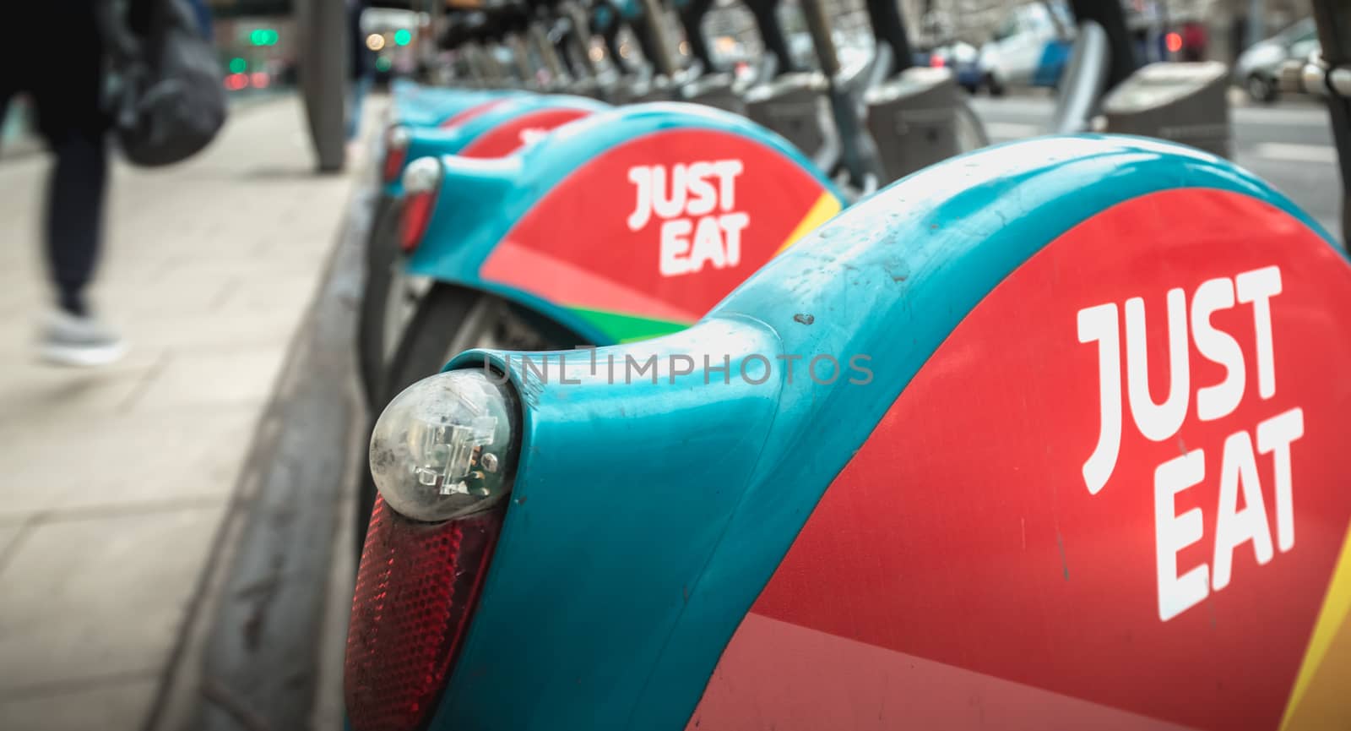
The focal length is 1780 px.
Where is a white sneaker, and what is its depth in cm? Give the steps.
Location: (78, 340)
Endpoints: (42, 333), (126, 350)
Span in the image = √((126 − 42)² + (350 − 333)²) = 86 px
True span ≈ 24.0 cm
Depth = focal length × true span / span in the image = 1780 × 24.0 / 86 = 496.7 cm
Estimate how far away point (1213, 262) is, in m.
2.293
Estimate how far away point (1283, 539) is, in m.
2.368
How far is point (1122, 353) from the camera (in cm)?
222.5
